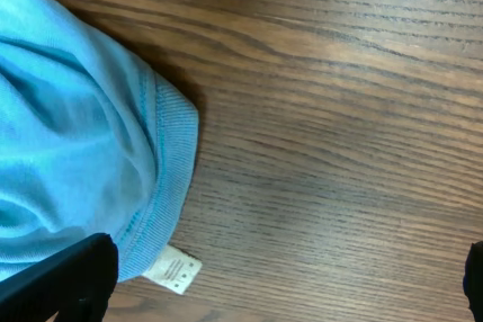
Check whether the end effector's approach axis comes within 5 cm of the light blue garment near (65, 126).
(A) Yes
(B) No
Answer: B
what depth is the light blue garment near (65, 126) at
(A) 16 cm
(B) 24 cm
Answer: A
